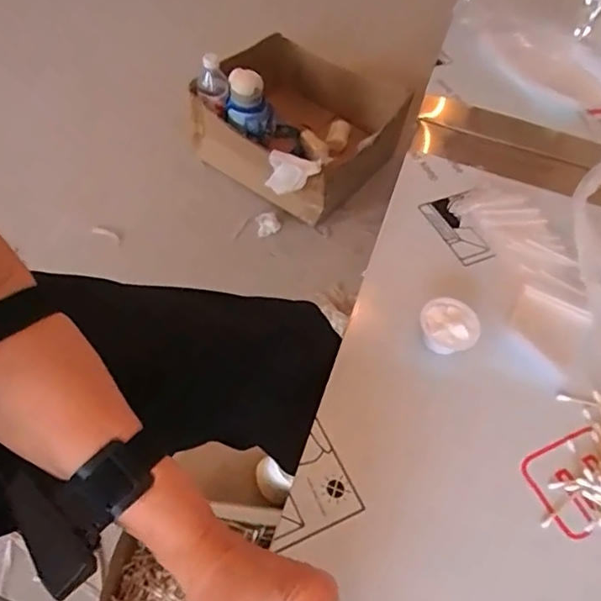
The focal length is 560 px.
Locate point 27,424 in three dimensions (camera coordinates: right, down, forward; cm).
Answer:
(-15.5, 7.0, 31.6)

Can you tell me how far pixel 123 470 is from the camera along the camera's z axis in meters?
0.321

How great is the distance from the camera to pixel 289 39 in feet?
4.832

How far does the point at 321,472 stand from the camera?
456 millimetres

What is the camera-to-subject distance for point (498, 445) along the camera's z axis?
19.25 inches

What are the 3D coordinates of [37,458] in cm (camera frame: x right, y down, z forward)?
(-15.5, 9.3, 32.8)

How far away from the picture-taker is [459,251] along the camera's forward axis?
612mm

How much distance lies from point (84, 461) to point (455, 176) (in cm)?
52.6

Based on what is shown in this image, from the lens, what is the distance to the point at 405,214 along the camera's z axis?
0.628 meters

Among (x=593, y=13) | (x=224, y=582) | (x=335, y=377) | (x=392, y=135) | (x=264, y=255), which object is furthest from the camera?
(x=392, y=135)

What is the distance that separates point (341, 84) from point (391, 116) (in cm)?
15.7

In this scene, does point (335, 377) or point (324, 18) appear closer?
point (335, 377)

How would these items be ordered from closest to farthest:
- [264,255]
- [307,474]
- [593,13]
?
1. [307,474]
2. [593,13]
3. [264,255]

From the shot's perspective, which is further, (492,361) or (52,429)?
(492,361)

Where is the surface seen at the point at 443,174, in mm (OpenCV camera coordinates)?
(168, -149, 670)

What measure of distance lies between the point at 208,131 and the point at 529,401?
949 mm

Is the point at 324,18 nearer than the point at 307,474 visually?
No

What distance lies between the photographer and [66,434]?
1.044 feet

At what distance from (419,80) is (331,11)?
309mm

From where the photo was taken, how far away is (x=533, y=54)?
0.835m

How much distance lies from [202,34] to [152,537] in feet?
5.409

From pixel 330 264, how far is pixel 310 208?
130 millimetres

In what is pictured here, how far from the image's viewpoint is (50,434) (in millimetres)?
316
